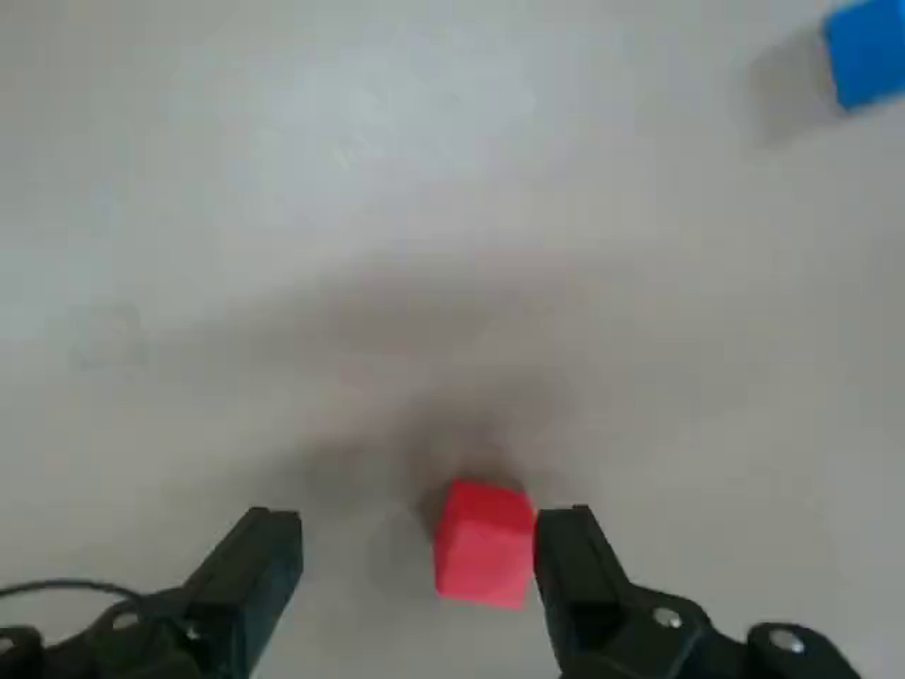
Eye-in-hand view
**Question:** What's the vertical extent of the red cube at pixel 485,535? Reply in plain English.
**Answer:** I'd say 3.8 centimetres.

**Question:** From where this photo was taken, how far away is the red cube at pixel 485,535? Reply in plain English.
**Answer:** It's 21.2 centimetres away.

